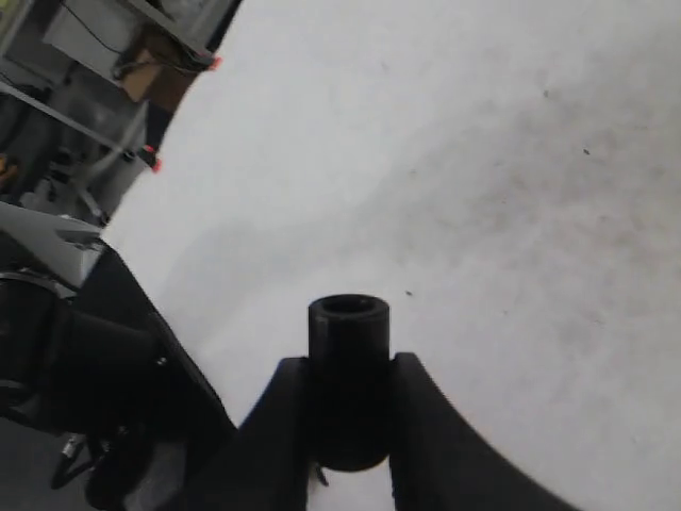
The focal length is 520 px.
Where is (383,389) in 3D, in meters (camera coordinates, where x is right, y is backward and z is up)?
(0.008, -0.107, -0.032)

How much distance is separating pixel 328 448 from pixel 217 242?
0.41 m

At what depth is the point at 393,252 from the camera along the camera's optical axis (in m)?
0.35

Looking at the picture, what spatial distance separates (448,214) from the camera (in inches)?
13.27

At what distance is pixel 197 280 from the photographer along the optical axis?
1.624 ft

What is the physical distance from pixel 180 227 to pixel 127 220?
0.12 m

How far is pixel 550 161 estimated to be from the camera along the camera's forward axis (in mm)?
305

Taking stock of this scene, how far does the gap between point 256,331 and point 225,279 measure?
0.241ft

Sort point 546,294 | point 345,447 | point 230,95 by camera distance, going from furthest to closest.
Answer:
1. point 230,95
2. point 546,294
3. point 345,447

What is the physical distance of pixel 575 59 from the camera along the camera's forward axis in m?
0.32

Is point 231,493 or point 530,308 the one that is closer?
point 231,493

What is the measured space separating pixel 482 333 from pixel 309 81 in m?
0.30

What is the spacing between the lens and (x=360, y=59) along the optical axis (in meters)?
0.45

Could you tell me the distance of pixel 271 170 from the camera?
0.48 m

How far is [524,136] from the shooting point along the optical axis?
0.32 meters

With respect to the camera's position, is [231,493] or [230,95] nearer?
[231,493]

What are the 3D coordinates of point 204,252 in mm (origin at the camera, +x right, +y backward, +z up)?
(-136, -502, -19)

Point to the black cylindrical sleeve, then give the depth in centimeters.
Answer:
(349, 319), 10.5 centimeters
